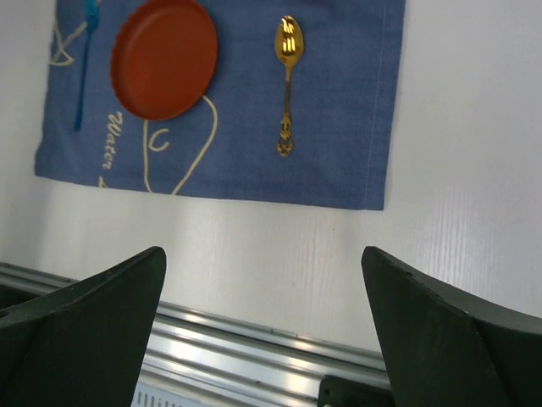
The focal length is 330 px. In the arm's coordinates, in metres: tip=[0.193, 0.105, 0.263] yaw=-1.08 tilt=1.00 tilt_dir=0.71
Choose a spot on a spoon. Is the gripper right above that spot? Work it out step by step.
Spoon: pixel (288, 85)
Where the gripper would land: (334, 243)
Gap right in the picture ≈ -0.052 m
Gap up in the picture ≈ 0.192 m
Picture right, in the arm's axes = (cos(yaw), sin(yaw)) = (cos(-1.08), sin(-1.08)) = (0.471, -0.882)
Picture up, in the arm's axes = (-sin(yaw), cos(yaw)) = (0.882, 0.471)
Move = gap right * picture right + gap up * picture up = -0.052 * (0.471, -0.882) + 0.192 * (0.882, 0.471) = (0.145, 0.136) m
Target = tip + move = (0.193, 0.105) + (0.145, 0.136) = (0.338, 0.241) m
Distance to move = sqrt(0.145^2 + 0.136^2) = 0.199 m
Lined up (within 0.02 m)? 0.199 >= 0.02, so no
